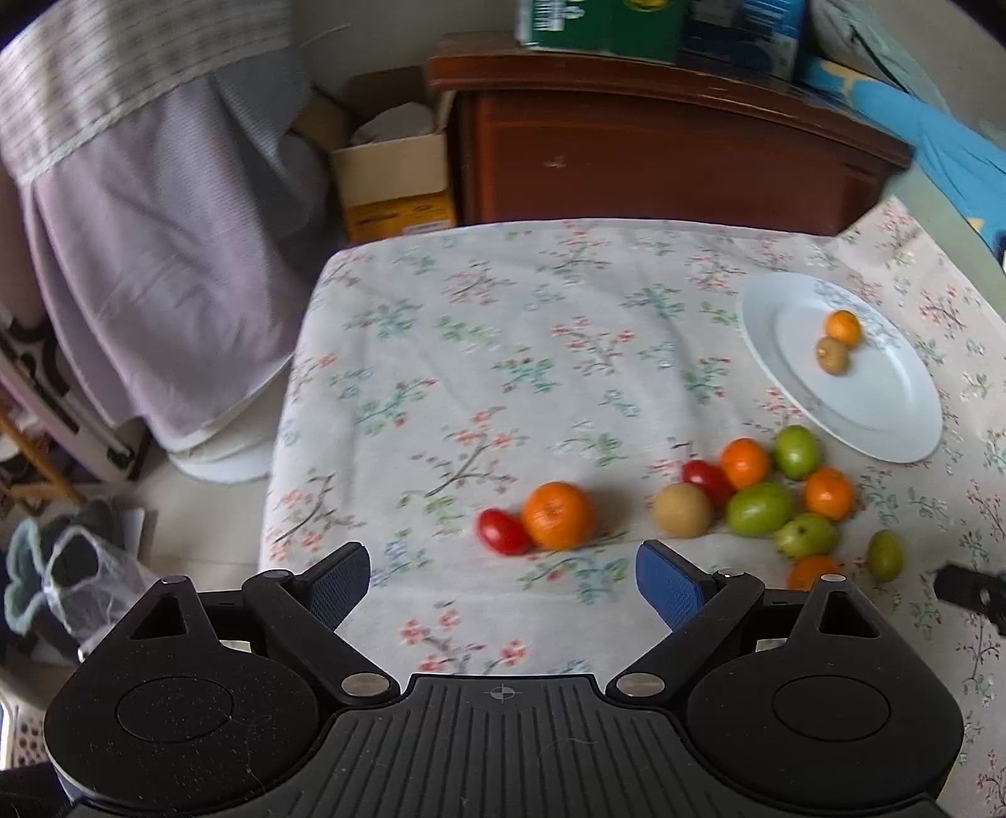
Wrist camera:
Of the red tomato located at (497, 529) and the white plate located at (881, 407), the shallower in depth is the red tomato.
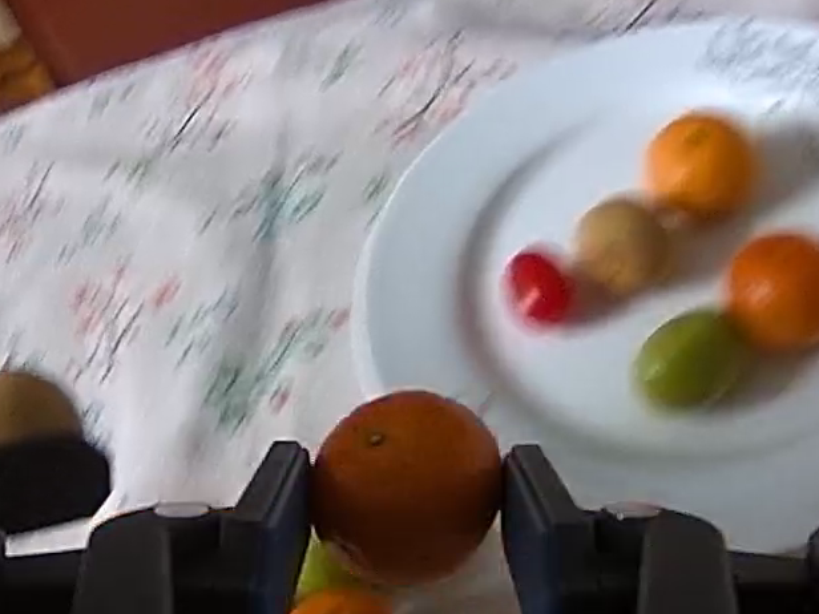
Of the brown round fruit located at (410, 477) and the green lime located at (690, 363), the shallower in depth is the brown round fruit.
